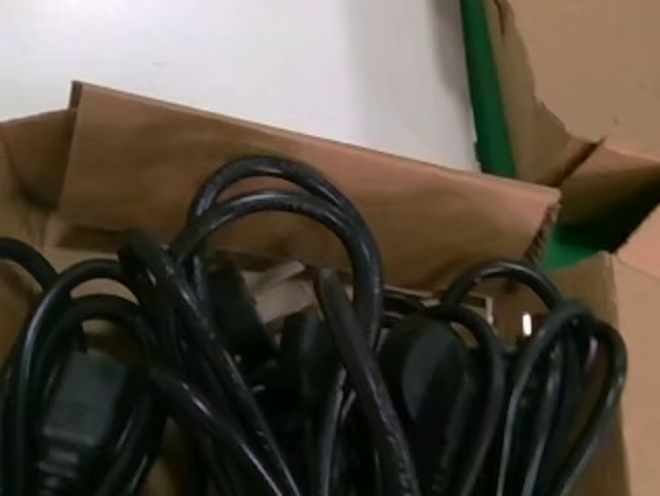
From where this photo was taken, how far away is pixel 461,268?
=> About 309 mm.
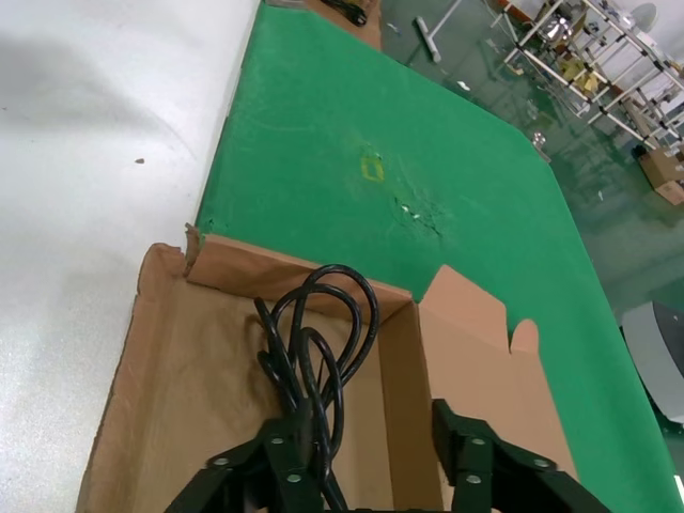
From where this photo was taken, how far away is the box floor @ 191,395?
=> About 269 mm.
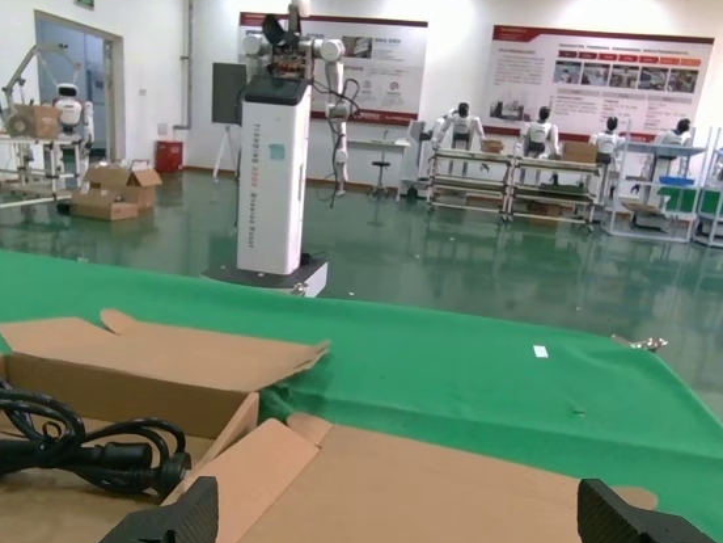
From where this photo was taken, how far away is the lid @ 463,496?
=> About 398 mm.
